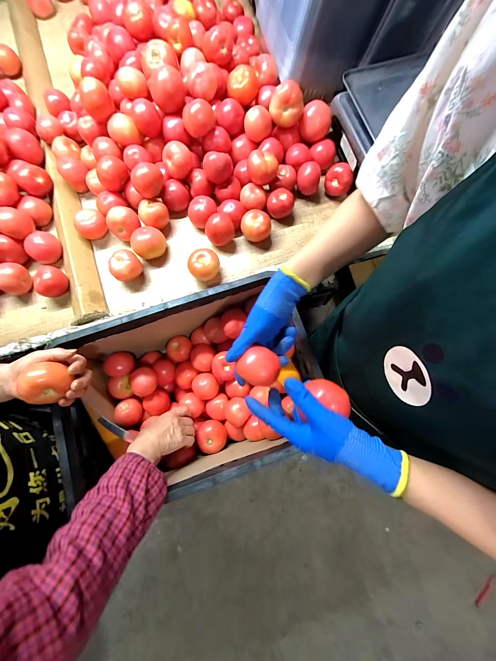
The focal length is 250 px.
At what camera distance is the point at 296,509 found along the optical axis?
3.566 ft

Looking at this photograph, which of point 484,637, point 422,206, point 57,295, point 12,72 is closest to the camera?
point 422,206

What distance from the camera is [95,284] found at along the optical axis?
55.1 cm

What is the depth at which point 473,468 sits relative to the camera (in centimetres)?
23.7

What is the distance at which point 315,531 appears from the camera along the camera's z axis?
105.7 cm

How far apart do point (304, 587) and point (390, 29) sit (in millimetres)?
1771

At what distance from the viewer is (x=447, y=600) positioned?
96.0cm

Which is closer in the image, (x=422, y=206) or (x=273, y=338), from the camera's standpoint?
(x=422, y=206)

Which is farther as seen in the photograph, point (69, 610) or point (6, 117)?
point (6, 117)

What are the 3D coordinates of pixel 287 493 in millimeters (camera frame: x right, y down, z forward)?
(184, 761, 1117)

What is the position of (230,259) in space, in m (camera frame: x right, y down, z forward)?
(-0.041, -0.160, 0.574)

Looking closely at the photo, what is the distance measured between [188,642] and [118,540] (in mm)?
1152

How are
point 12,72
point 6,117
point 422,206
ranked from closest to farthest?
point 422,206
point 6,117
point 12,72

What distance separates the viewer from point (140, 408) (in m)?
0.576

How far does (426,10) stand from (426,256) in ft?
2.375

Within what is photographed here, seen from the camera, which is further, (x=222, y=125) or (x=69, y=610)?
(x=222, y=125)

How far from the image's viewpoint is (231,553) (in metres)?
1.020

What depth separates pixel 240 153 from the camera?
597mm

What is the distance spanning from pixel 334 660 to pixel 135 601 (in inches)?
31.38

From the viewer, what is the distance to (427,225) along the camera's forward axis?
215 millimetres

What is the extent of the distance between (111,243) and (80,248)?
0.212 ft

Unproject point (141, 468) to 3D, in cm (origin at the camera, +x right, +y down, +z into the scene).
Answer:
(-16.5, 21.6, 37.6)

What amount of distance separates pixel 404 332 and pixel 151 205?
1.790 ft
